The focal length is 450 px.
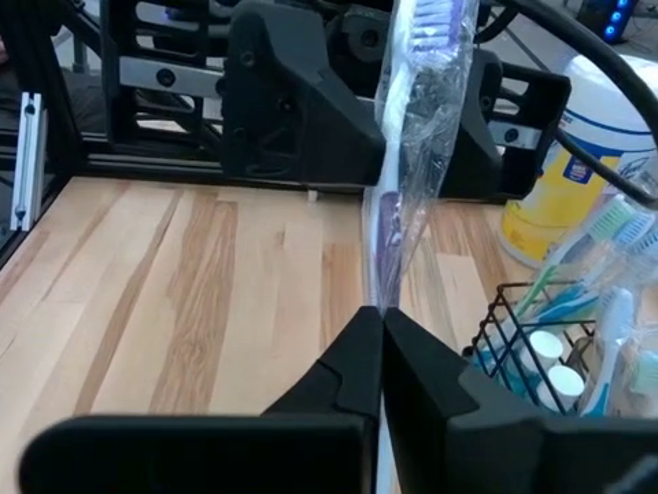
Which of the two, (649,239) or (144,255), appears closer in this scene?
(649,239)

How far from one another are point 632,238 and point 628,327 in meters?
0.07

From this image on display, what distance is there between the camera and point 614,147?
39.5cm

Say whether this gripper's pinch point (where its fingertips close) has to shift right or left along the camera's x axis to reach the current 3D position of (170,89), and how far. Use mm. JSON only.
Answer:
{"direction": "left", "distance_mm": 69}

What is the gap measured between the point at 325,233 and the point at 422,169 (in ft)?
1.37

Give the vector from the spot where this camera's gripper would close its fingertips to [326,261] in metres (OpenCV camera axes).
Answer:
(-0.015, -0.003, 0.380)

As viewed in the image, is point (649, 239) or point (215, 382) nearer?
point (649, 239)

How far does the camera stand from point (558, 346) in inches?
11.72

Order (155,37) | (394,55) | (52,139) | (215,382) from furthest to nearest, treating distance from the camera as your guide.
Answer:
1. (52,139)
2. (215,382)
3. (155,37)
4. (394,55)

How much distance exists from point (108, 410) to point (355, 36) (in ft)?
1.07

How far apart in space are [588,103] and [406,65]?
36.6 cm

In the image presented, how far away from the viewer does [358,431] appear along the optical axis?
0.04 meters

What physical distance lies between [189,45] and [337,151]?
0.285ft

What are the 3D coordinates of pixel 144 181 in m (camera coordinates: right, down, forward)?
(-0.234, -0.083, 0.567)

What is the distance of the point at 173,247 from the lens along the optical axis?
1.591 feet

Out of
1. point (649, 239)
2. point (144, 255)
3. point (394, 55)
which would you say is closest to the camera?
point (394, 55)

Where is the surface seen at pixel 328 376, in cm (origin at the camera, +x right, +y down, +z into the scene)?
(0.0, 2.0, 7.0)

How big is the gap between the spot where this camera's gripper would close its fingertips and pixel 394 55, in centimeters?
6.7

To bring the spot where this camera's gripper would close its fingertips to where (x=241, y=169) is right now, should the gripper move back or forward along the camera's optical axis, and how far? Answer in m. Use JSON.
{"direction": "forward", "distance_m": 0.051}

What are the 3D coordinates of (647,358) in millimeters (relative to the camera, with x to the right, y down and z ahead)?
(142, 50, 193)

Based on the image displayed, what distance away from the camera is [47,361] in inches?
14.70

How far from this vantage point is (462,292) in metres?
0.47

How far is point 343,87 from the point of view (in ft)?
0.41

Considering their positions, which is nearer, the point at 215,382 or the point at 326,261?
the point at 215,382

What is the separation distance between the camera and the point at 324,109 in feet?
0.38

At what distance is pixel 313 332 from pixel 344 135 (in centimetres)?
32.5

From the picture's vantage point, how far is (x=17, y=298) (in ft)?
1.37
